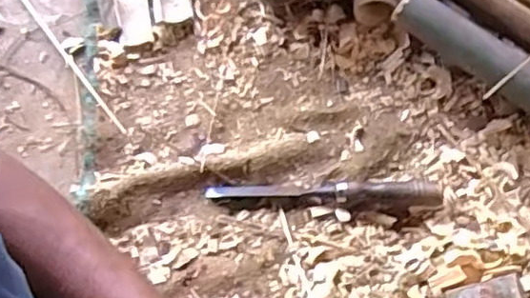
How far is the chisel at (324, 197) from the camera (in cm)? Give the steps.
Edge pixels: (204, 196), (442, 196)
Real span: about 25.2 cm
Apparent span = 442 - 204 = 238 px
Focal length: about 640 px
Distance from the camera = focal length * real span / apparent span = 640 * 25.2 / 238 = 67.8 cm
